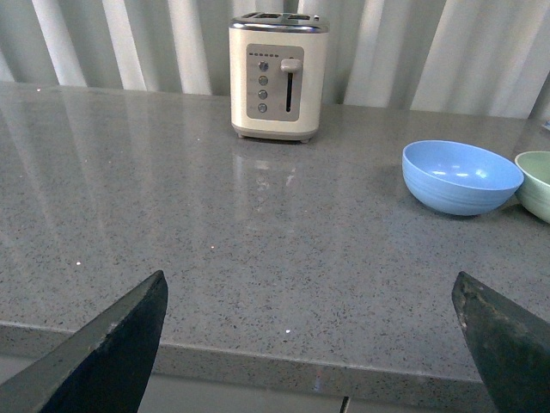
How far is the blue bowl @ (461, 175) from me, looking through this camera? Answer in a sentence.
=> Seen from the camera, the blue bowl @ (461, 175) lies at a depth of 45.0 centimetres.
Lateral offset, tool tip to the blue bowl @ (461, 175)? Answer in a sentence.
=> To be in line with the blue bowl @ (461, 175), the fingertips should slide 23.8 centimetres to the right.
Please report the distance between the fingertips and the green bowl @ (538, 183). Reply in plain English.
=> Straight-line range from the fingertips to the green bowl @ (538, 183): 39.5 centimetres.
